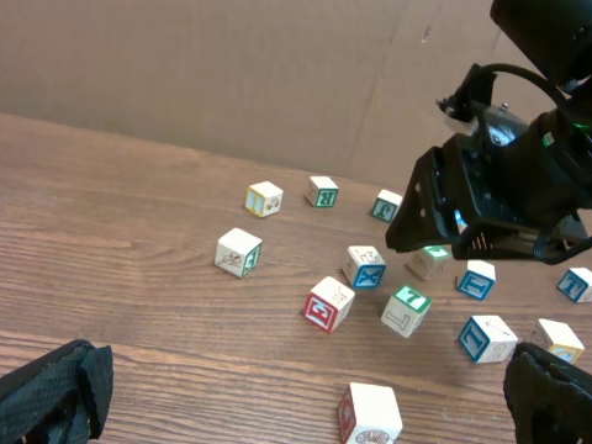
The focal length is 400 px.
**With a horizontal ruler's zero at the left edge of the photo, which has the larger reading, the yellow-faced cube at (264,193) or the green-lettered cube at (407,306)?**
the green-lettered cube

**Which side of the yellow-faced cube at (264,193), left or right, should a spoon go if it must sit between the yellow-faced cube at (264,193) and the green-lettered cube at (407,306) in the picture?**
right

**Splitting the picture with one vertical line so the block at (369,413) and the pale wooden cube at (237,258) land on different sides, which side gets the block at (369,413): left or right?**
right

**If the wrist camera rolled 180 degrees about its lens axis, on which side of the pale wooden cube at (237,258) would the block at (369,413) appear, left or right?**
left

